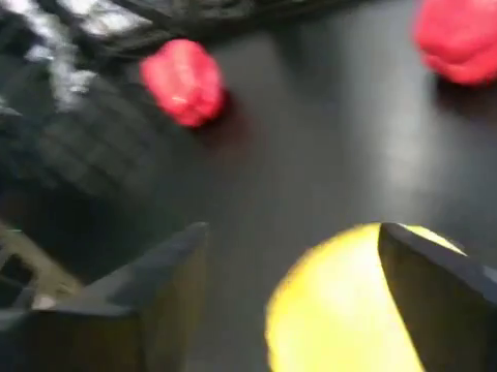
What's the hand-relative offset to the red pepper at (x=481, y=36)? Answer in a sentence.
Reaching the red pepper at (x=481, y=36) means the fingers travel 10.8 cm to the right, 6.9 cm up and 11.1 cm forward.
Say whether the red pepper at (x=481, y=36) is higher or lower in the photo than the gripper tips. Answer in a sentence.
The red pepper at (x=481, y=36) is higher in the photo.
